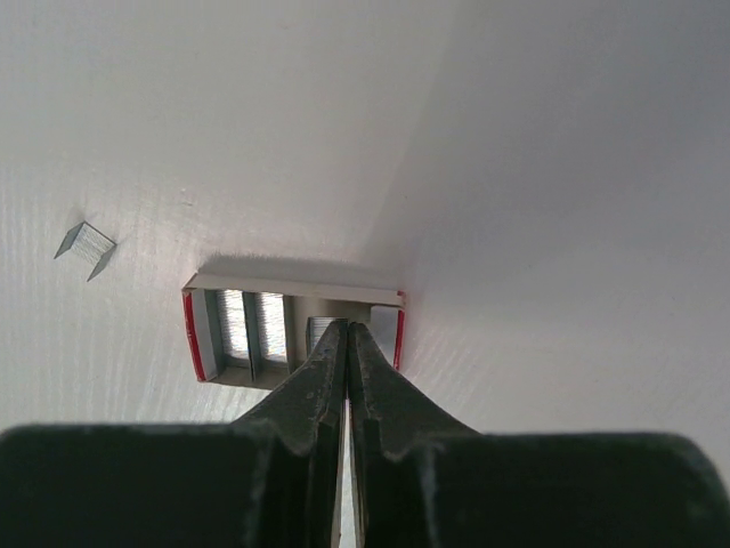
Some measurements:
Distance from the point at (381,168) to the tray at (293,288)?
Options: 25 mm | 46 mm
46 mm
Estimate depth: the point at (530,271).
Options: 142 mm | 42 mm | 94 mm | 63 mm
142 mm
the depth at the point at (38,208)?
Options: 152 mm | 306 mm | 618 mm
152 mm
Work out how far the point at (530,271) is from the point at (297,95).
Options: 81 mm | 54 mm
81 mm
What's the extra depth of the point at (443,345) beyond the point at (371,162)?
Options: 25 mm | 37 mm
25 mm
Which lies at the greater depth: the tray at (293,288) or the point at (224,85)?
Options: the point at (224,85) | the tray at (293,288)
the tray at (293,288)
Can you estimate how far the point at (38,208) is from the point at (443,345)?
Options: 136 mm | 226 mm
136 mm
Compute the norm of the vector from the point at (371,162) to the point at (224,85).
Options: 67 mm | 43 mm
43 mm
